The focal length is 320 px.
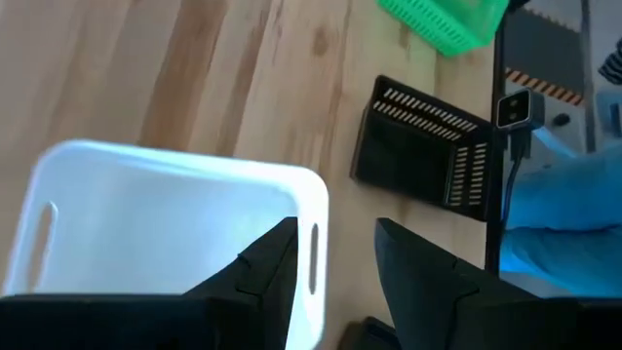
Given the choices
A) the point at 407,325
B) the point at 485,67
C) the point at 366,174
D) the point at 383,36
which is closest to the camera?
the point at 407,325

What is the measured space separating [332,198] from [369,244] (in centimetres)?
6.4

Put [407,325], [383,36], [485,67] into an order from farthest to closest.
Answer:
[485,67], [383,36], [407,325]

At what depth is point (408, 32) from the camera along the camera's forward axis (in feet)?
1.367

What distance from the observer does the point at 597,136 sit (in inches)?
53.33

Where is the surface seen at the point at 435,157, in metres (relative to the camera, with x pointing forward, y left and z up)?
(0.387, -0.153, 0.022)

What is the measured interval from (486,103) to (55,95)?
19.57 inches

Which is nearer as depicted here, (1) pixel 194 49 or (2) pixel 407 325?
(2) pixel 407 325

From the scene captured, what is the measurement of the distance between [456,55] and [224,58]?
0.312 metres

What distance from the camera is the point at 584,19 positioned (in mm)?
1594

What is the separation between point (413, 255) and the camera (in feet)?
0.249

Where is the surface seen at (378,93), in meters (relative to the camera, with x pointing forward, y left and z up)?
(0.336, -0.072, 0.087)

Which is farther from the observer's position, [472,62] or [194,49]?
[472,62]

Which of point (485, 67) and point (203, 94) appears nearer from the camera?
point (203, 94)

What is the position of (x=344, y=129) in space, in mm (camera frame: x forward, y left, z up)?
(361, -38, 52)

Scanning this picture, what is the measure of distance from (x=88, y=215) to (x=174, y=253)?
0.259ft

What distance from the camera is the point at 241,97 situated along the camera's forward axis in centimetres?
33.2

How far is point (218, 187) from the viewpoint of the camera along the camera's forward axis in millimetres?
307

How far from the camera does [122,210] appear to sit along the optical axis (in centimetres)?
27.9

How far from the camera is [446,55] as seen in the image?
414 millimetres

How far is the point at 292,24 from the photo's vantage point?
0.366 metres

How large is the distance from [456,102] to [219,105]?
304mm
